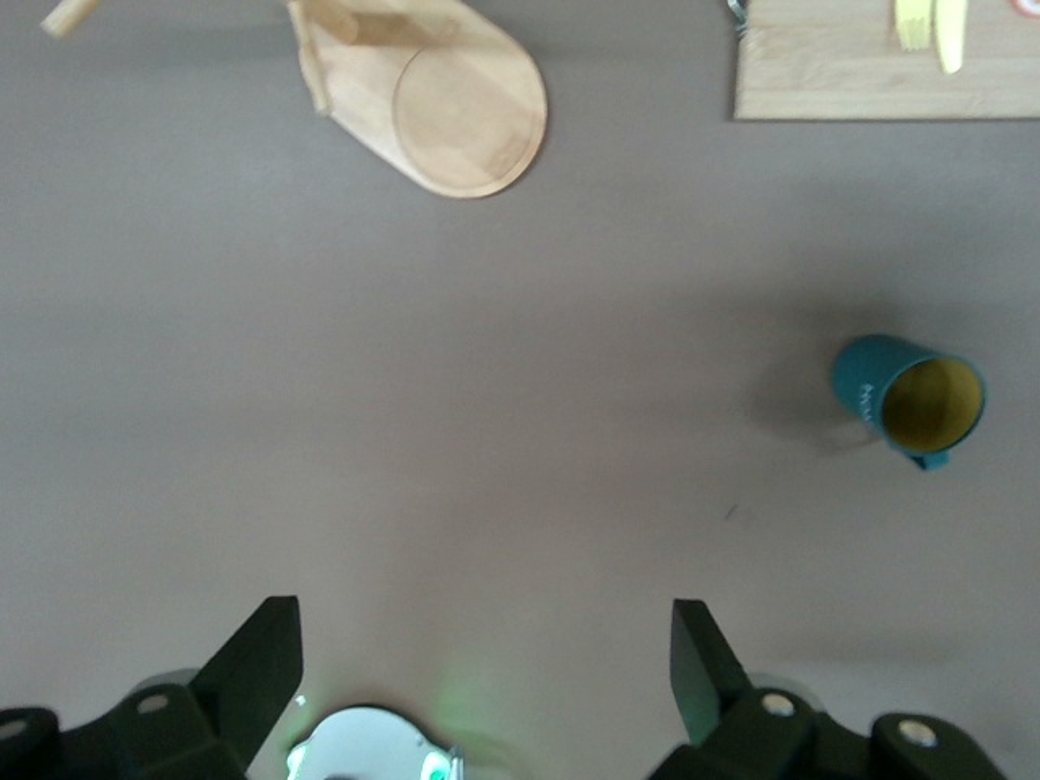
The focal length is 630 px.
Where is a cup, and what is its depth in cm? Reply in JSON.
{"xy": [915, 394], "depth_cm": 55.5}
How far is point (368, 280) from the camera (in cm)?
57.7
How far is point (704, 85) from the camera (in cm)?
51.8
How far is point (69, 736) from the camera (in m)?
0.11
